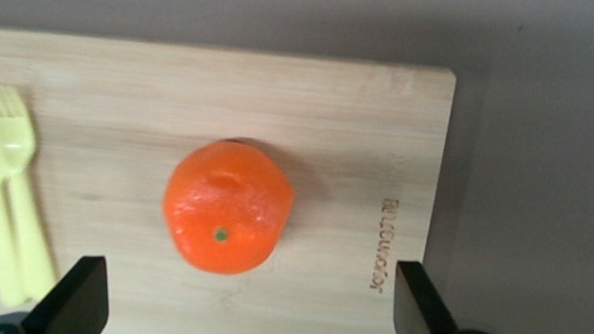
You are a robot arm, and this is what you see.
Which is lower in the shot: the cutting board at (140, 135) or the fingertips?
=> the fingertips
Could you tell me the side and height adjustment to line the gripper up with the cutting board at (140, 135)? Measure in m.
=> 0.081 metres left / 0.028 metres up
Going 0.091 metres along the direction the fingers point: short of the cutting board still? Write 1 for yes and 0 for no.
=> 1
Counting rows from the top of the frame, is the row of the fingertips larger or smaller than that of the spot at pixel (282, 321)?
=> smaller
